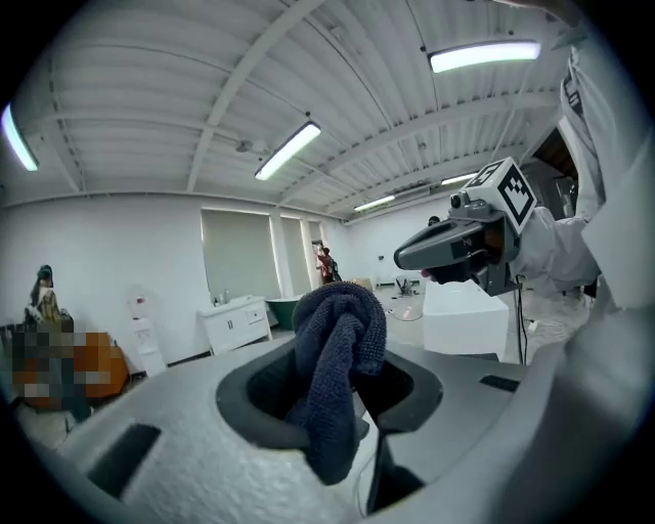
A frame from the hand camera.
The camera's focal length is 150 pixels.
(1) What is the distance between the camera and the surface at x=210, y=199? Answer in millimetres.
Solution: 2326
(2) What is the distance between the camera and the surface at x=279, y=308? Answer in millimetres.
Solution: 2670
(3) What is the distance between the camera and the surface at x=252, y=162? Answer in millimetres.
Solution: 1979
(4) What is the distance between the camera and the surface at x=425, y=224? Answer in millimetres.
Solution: 4005
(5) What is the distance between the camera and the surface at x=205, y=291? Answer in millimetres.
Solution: 2114
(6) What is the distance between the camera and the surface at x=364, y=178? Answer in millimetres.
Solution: 3133
